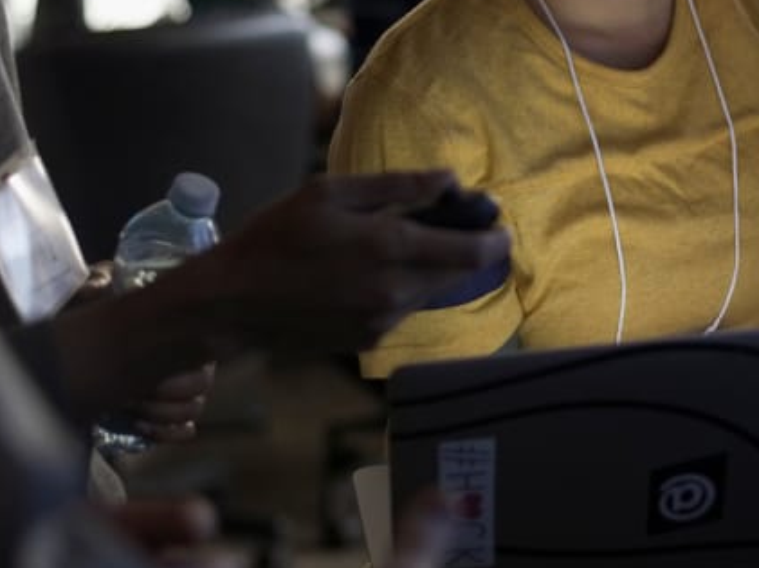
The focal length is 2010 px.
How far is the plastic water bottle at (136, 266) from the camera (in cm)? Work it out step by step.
Opposite edges: (192, 172), (102, 454)
Real size: about 20.6 cm
Size in the image = sqrt((192 - 102)^2 + (454 - 172)^2) = 296 px
Distance from the camera = focal length * real size / size in the image = 2010 * 20.6 / 296 = 139.9 cm
